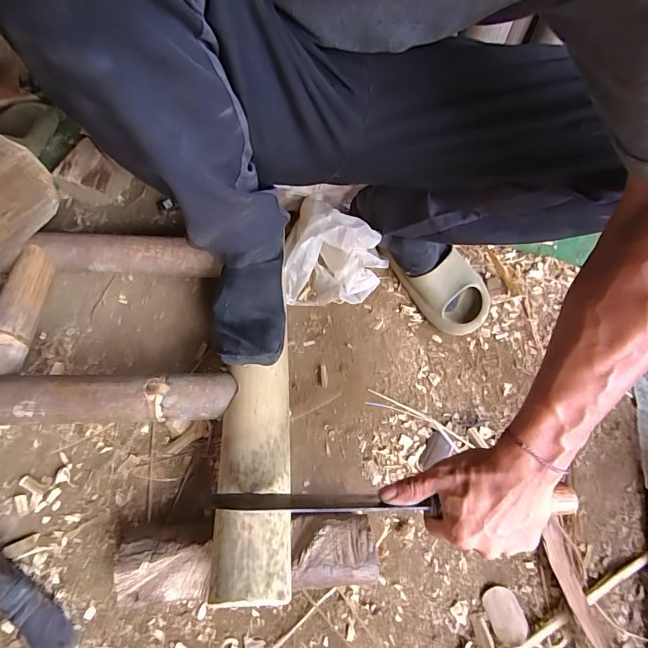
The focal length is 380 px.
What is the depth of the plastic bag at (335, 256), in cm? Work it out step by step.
Endpoints: (319, 195), (319, 305)
Real span ≈ 16.5 cm
Apparent span = 305 - 195 = 110 px
Depth = focal length × real span / apparent span = 380 × 16.5 / 110 = 57.0 cm
